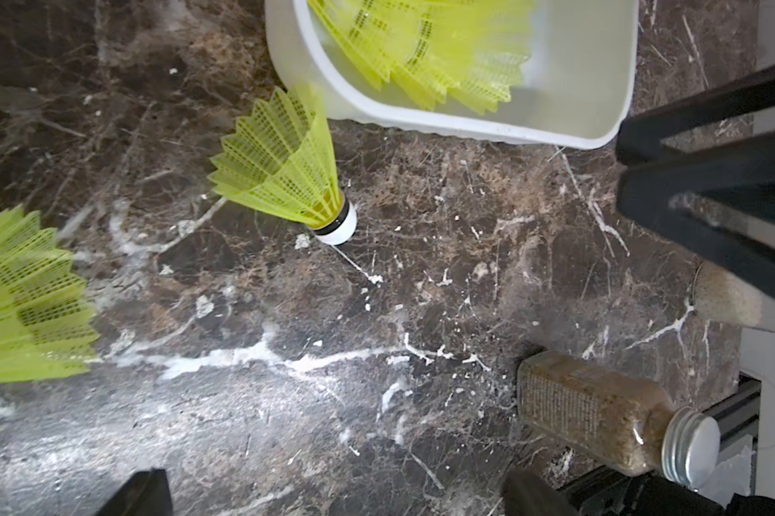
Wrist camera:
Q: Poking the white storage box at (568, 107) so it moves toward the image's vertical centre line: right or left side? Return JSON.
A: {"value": "right"}
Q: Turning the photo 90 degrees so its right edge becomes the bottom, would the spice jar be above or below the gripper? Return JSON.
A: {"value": "below"}
